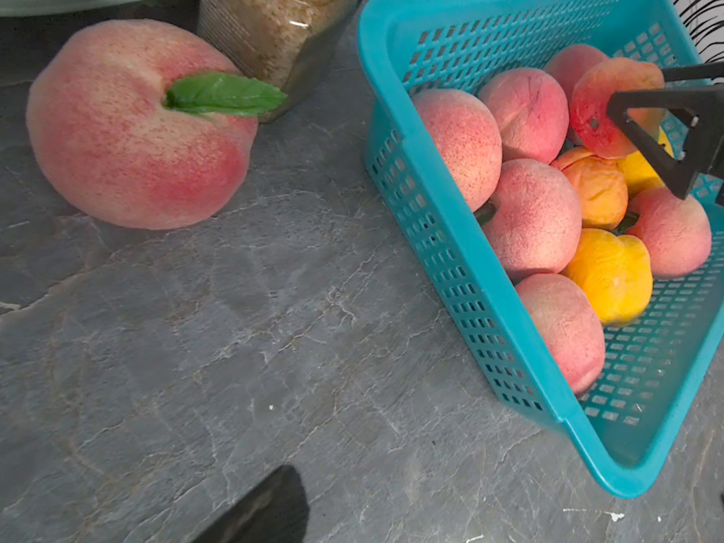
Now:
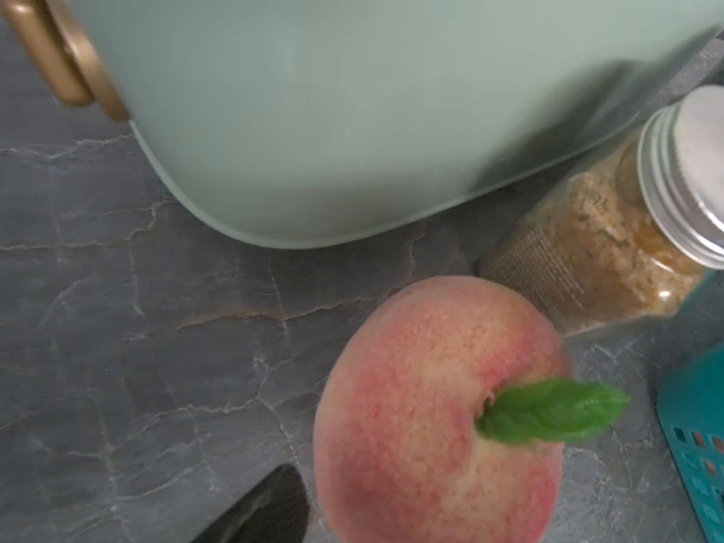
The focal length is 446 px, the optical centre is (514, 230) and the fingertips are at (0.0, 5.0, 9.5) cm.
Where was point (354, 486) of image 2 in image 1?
[58, 125]
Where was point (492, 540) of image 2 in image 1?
[178, 156]
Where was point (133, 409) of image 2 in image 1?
out of view
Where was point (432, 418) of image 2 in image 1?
[115, 83]
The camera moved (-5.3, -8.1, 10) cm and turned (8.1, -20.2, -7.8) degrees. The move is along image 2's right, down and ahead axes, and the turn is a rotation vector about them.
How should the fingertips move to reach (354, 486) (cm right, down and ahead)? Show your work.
Match in image 1: (58, 125)
Lens distortion: small
Corrected for the turn = (58, 125) rotated by (-8.1, 20.2, 7.8) degrees = (318, 169)
Shift in y = 169 - 486 = -317 px
Pixels from centre = 169 - 230 = -61 px
Depth = (focal length · move down - pixels from centre · move ahead) / shift = (446 · (-8.1) - (-61) · 10) / (-317) = (-3612.6 - (-610)) / (-317) = -3002.6 / (-317) = 9.5 cm
Right of the camera ≈ -3.4 cm
Down from the camera ≈ 5.1 cm
Offset = (right, down, depth) - fingertips = (-3.4, 5.1, 9.5) - (0.0, 5.0, 9.5) = (-3.4, 0.1, 0.0) cm
Is that point where the fingertips would close? maybe
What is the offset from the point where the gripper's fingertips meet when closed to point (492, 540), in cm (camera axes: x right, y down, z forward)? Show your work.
Match in image 1: (178, 156)
Lens distortion: small
Corrected for the turn = (178, 156) rotated by (-8.1, 20.2, 7.8) degrees = (389, 200)
Shift in y = 200 - 540 = -340 px
Pixels from centre = 200 - 230 = -30 px
Depth = (focal length · move down - pixels from centre · move ahead) / shift = (446 · (-8.1) - (-30) · 10) / (-340) = (-3612.6 - (-300)) / (-340) = -3312.6 / (-340) = 9.7 cm
Right of the camera ≈ -0.5 cm
Down from the camera ≈ 6.3 cm
Offset = (right, down, depth) - fingertips = (-0.5, 6.3, 9.7) - (0.0, 5.0, 9.5) = (-0.5, 1.3, 0.2) cm
Is that point where the fingertips would close? maybe
